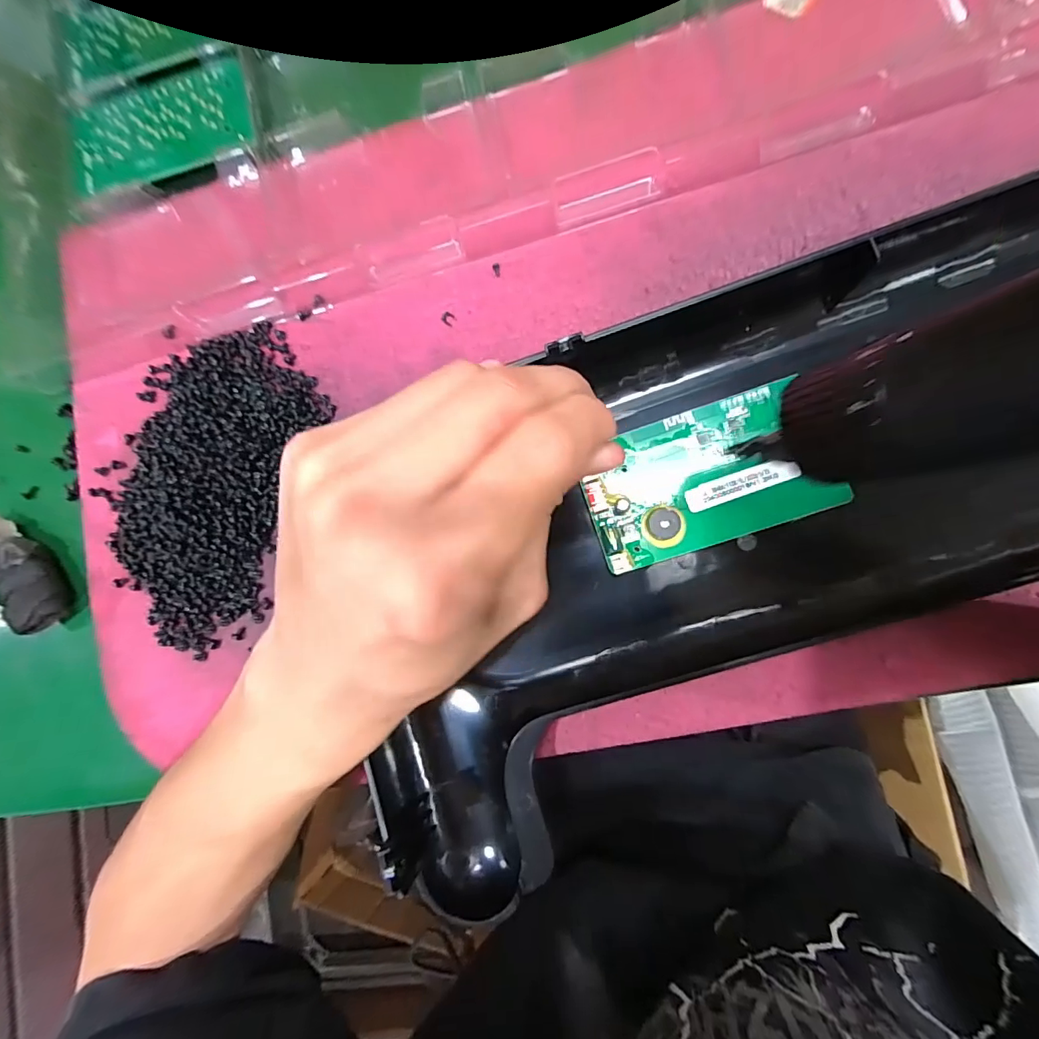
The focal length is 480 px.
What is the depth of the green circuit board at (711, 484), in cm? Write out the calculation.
Endpoints: (608, 568), (851, 488)
Physical size: about 11.3 cm
Apparent size = sqrt((851 - 608)^2 + (568 - 488)^2) = 256 px
Depth = focal length * physical size / apparent size = 480 * 11.3 / 256 = 21.2 cm
